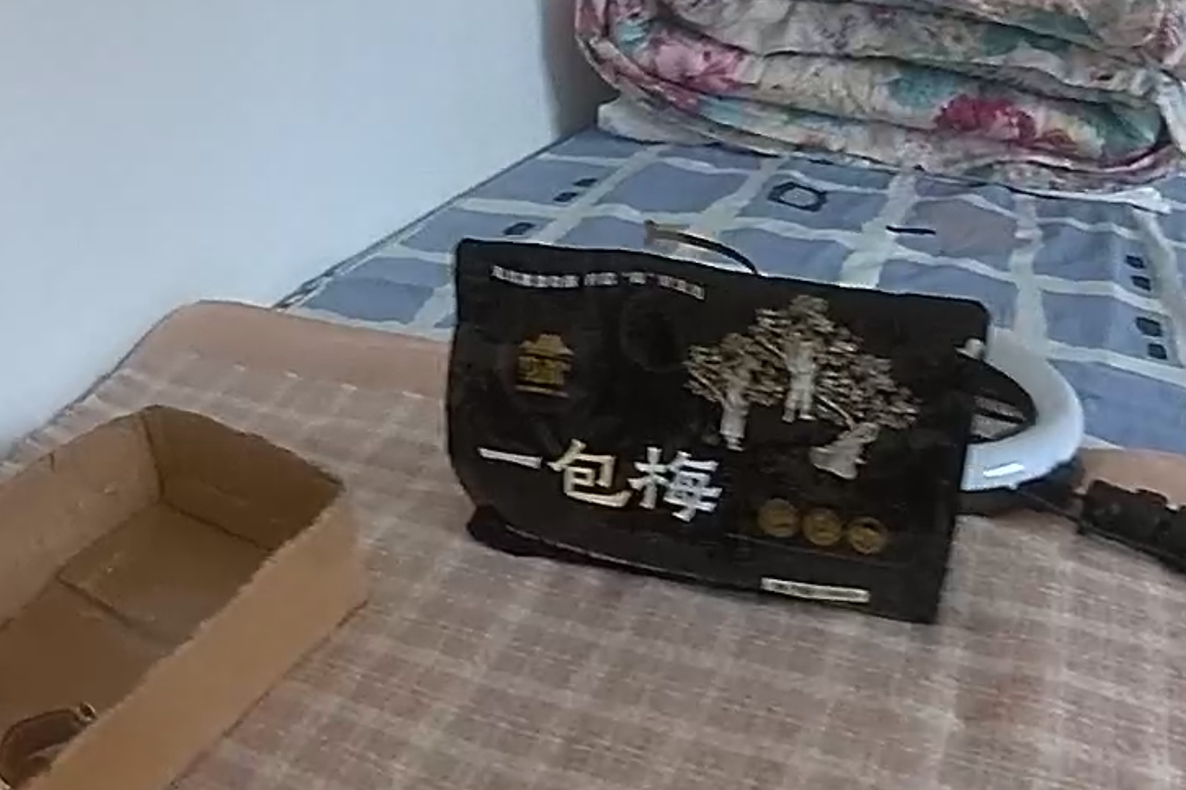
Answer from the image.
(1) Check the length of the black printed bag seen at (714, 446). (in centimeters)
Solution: 23.4 cm
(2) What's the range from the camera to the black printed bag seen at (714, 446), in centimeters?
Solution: 43.6 cm
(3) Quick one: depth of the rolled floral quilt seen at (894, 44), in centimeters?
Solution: 102.4 cm
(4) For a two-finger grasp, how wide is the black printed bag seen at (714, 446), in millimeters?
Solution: 143 mm
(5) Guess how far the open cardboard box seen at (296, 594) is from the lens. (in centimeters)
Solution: 39.5 cm
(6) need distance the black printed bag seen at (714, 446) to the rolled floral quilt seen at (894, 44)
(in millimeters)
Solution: 805 mm
